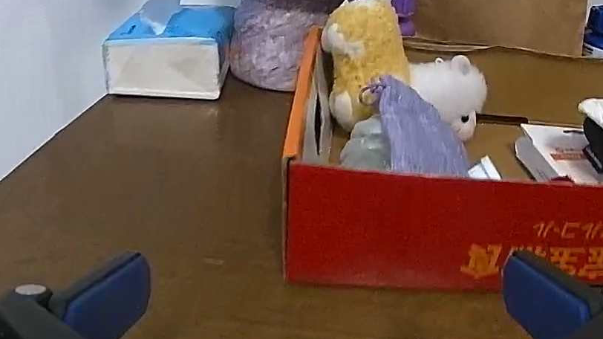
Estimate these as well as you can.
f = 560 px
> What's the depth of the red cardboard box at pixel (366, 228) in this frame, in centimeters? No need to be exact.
25
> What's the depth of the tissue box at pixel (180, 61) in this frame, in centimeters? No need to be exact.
45
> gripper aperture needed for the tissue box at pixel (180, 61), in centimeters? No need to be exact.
7
